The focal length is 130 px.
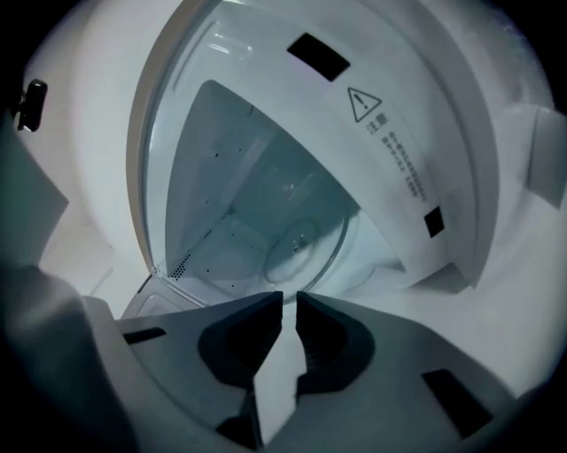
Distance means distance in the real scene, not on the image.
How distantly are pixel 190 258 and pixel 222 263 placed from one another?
0.076 metres

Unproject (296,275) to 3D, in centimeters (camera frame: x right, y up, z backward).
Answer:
(2.1, -9.9, -24.9)

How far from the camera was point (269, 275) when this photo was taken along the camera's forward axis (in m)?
0.310

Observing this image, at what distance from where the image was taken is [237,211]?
0.384 m

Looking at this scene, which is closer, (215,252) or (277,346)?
(277,346)

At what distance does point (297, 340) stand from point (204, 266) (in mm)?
233

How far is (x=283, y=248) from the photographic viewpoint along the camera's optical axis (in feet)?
1.110

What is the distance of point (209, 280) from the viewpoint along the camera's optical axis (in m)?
0.247

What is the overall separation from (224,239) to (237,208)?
0.101 m

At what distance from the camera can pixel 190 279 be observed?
8.53 inches

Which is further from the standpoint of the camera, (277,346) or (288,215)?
(288,215)

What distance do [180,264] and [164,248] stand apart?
0.283ft

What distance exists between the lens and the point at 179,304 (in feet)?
0.603

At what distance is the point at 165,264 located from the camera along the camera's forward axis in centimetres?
16.9

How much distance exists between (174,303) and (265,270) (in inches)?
8.56

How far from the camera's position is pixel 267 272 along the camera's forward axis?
1.067ft

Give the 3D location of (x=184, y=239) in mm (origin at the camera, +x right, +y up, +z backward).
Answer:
(-173, -25, -198)

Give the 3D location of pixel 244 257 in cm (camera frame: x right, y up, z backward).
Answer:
(-11.1, -9.0, -34.6)

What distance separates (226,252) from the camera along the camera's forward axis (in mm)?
319

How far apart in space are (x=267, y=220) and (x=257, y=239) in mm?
69
